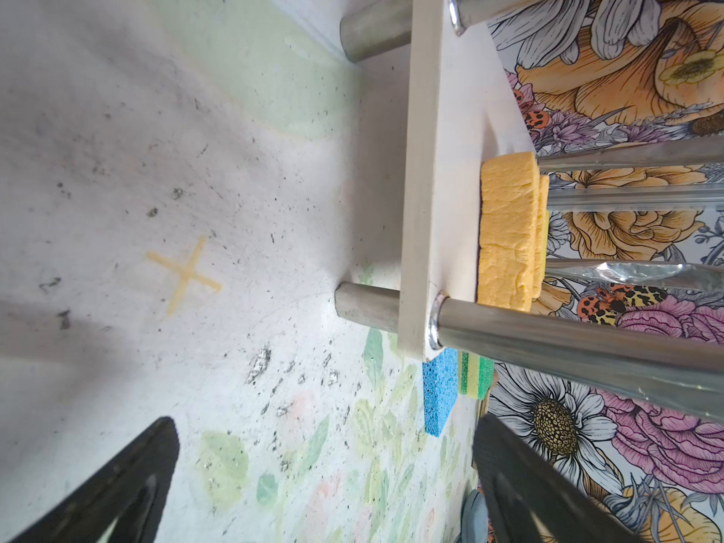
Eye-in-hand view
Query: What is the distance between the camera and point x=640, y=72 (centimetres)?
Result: about 50.9 centimetres
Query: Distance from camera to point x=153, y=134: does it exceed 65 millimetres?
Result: yes
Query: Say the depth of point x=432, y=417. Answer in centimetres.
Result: about 37.3 centimetres
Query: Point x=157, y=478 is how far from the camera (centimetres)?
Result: about 7.8 centimetres
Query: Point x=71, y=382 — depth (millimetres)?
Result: about 87 millimetres
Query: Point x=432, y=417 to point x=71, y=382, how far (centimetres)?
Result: about 35.7 centimetres
